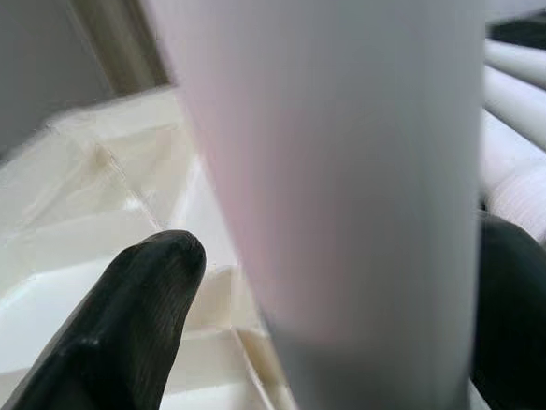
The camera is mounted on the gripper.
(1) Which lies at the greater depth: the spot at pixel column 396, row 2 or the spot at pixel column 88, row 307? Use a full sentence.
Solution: As for the spot at pixel column 396, row 2 and the spot at pixel column 88, row 307, the farther away is the spot at pixel column 88, row 307.
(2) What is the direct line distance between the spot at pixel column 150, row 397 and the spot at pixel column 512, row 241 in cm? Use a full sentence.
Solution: Between the spot at pixel column 150, row 397 and the spot at pixel column 512, row 241, the distance is 7.1 centimetres.
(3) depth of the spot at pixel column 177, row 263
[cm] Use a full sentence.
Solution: The estimated depth of the spot at pixel column 177, row 263 from the camera is 8.2 centimetres.
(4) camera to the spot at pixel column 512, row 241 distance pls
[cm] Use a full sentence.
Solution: From where the picture was taken, the spot at pixel column 512, row 241 is about 6.8 centimetres away.
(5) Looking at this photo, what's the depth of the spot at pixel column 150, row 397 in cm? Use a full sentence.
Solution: The estimated depth of the spot at pixel column 150, row 397 from the camera is 6.6 centimetres.
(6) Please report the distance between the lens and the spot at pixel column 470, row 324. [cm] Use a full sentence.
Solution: The estimated depth of the spot at pixel column 470, row 324 from the camera is 6.5 centimetres.
